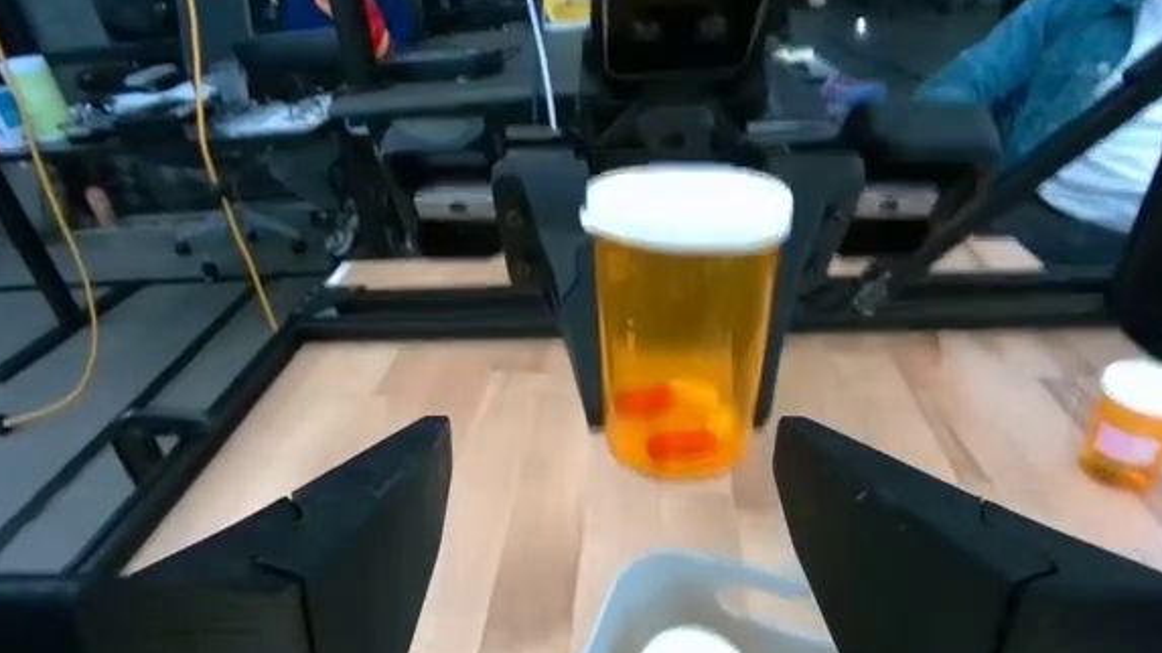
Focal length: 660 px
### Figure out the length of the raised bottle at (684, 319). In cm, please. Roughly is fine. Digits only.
7

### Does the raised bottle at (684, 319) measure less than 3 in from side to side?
yes

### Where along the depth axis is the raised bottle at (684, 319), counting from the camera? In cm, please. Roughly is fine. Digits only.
13

